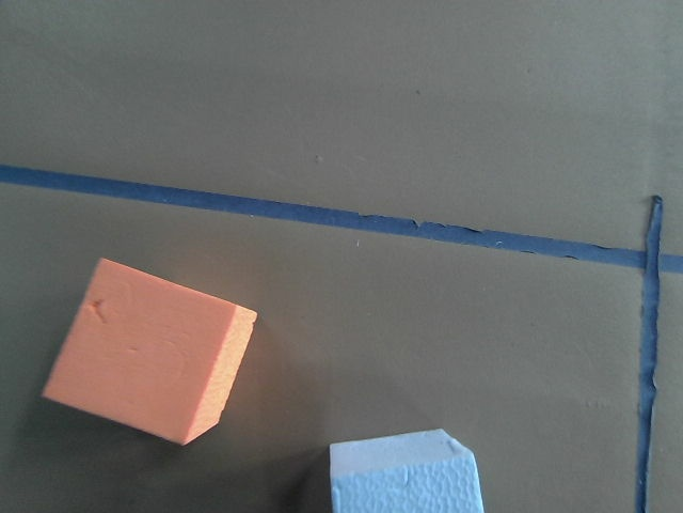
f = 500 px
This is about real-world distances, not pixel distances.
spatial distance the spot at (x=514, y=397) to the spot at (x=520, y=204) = 0.106 meters
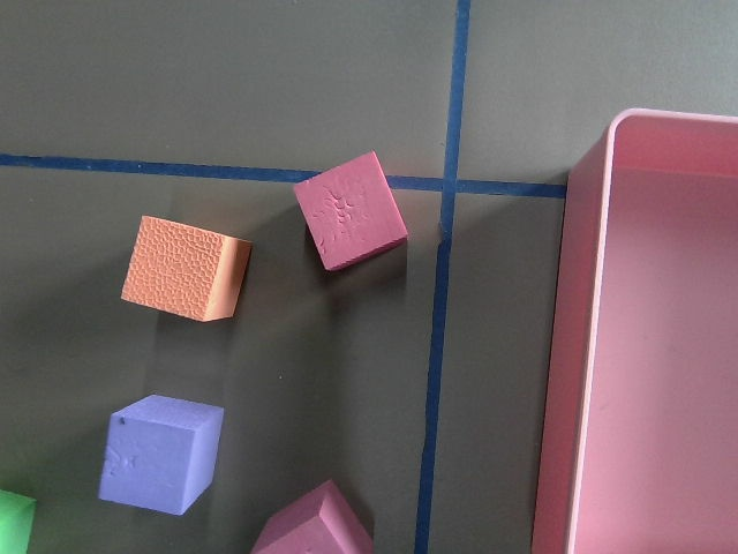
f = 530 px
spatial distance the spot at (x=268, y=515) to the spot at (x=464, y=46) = 0.392 meters
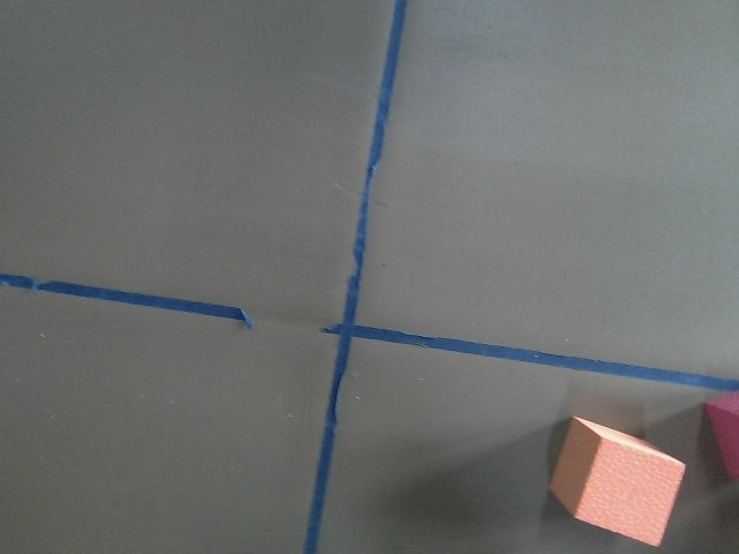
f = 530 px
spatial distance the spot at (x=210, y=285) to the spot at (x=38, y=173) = 0.177 meters
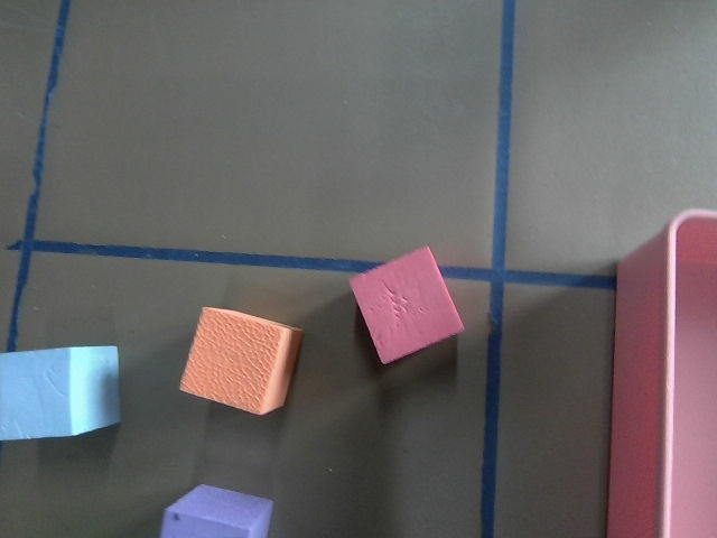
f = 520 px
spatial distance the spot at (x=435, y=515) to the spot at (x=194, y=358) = 0.211 meters
